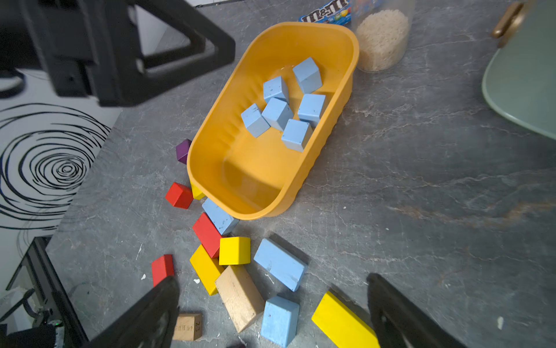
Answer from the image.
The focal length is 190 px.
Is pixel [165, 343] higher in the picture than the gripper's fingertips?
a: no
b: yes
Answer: a: no
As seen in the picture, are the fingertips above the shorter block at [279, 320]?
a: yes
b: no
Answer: a: yes
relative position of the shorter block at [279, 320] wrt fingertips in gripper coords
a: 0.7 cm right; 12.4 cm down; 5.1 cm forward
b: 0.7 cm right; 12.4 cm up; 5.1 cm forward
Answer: a: 0.7 cm right; 12.4 cm down; 5.1 cm forward
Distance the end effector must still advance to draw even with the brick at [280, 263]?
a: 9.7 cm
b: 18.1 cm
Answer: a: 9.7 cm
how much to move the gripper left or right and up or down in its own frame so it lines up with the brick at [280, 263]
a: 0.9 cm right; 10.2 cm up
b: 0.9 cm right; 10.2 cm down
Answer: b: 0.9 cm right; 10.2 cm down
